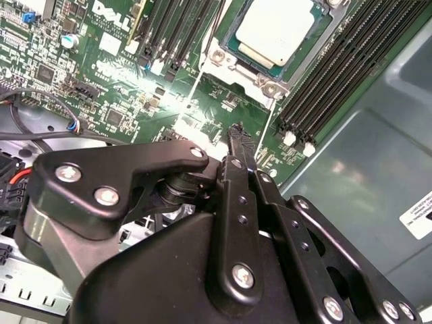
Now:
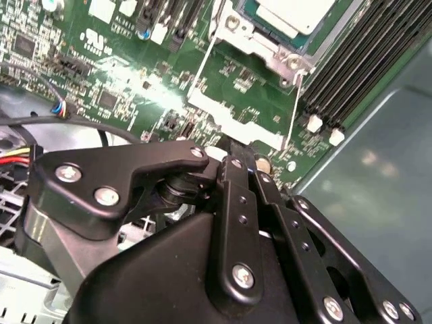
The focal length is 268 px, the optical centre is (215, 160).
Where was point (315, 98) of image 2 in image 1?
[291, 116]
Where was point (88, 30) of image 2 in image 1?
[98, 61]
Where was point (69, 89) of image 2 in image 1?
[81, 108]
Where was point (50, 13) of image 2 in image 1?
[68, 48]
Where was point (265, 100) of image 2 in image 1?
[248, 117]
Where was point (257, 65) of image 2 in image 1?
[240, 90]
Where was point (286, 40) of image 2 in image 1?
[264, 70]
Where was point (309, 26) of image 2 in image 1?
[282, 59]
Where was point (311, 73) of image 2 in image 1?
[286, 96]
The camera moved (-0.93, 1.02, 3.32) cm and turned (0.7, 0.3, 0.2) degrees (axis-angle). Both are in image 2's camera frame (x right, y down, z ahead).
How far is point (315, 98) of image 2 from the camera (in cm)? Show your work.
In image 1: (291, 116)
Lens distortion: small
With the camera's turn undone = (291, 116) rotated by (-0.7, -0.3, -0.2) degrees = (289, 119)
Parallax in x = 289 - 315 = -26 px
Pixels from centre = 289 - 215 = 74 px
Depth = (focal length * move right - pixels from centre * move ahead) / parallax = (268 * (-0.93) - 74 * 3.32) / (-26) = (-249.24 - 245.68) / (-26) = -494.92 / (-26) = 19.0 cm
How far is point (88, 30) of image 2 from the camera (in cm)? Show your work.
In image 1: (98, 61)
Lens distortion: small
With the camera's turn undone = (98, 61) rotated by (-0.7, -0.3, -0.2) degrees = (97, 65)
Parallax in y = 65 - 30 = 35 px
Pixels from centre = 65 - 160 = -95 px
Depth = (focal length * move down - pixels from centre * move ahead) / parallax = (268 * 1.02 - (-95) * 3.32) / 35 = (273.36 - (-315.4)) / 35 = 588.76 / 35 = 16.8 cm
